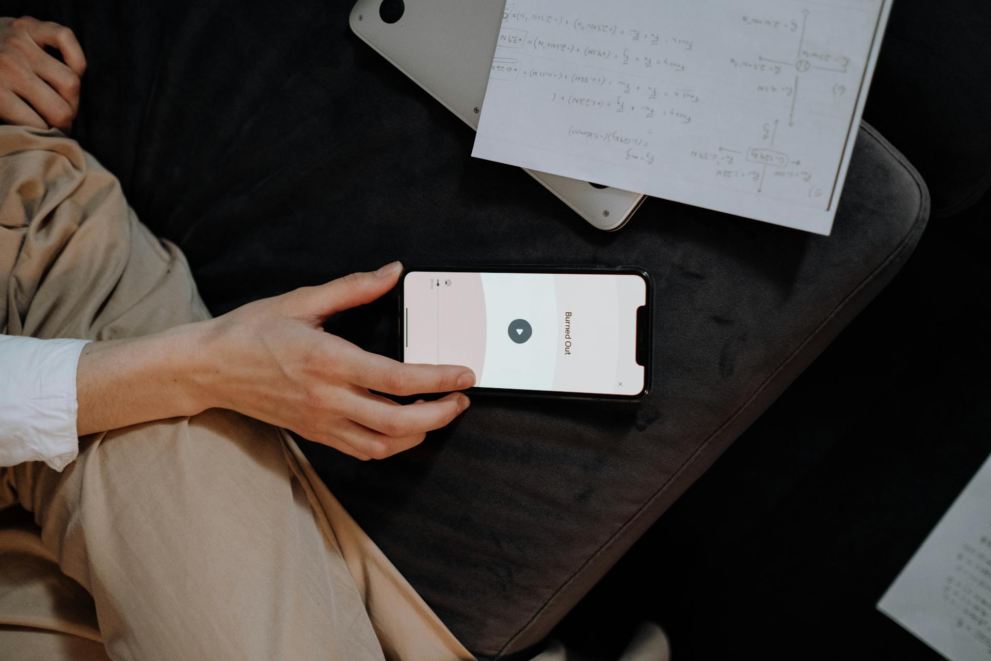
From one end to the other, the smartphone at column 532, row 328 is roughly 14.5 centimetres.
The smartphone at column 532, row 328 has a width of 7.3 centimetres.
